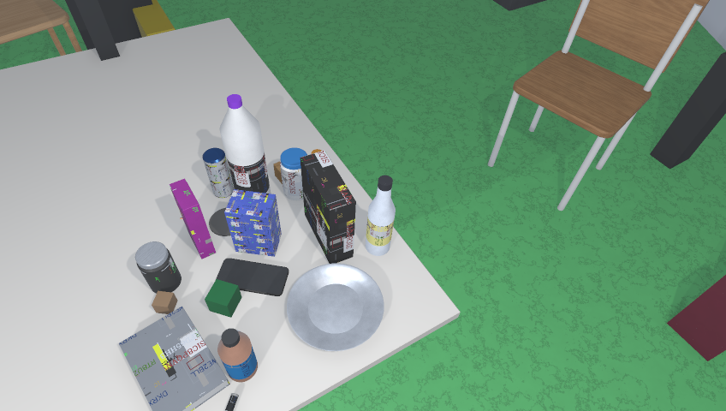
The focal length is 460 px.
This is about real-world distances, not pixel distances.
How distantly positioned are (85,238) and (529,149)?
1.978 meters

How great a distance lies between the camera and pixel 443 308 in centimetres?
101.7

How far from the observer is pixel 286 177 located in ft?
3.720

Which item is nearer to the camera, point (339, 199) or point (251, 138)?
point (339, 199)

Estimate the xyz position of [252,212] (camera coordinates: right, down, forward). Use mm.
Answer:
(-236, 15, 978)

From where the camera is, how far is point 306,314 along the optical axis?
98.7 cm

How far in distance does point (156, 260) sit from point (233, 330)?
0.810 feet

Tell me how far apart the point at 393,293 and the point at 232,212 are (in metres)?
0.395

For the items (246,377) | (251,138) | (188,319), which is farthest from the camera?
(251,138)

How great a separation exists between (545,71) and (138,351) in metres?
1.833

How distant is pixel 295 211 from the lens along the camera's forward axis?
1175 millimetres

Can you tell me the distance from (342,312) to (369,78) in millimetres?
1929

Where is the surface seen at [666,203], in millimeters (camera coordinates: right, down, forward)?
(1405, -10, 2130)

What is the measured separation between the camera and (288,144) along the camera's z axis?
1337 millimetres

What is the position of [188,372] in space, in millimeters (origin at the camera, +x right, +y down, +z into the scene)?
(-331, 318, 873)

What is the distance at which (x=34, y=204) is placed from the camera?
3.782 feet

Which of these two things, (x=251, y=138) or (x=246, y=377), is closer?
(x=246, y=377)

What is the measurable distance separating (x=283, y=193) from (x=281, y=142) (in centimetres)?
20.6

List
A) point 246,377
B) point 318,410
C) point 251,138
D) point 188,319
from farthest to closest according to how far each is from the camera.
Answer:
point 318,410
point 251,138
point 188,319
point 246,377

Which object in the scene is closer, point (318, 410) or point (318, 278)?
point (318, 278)

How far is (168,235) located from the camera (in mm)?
1109

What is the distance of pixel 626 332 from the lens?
1699 mm

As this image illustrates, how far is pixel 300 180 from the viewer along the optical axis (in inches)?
44.80
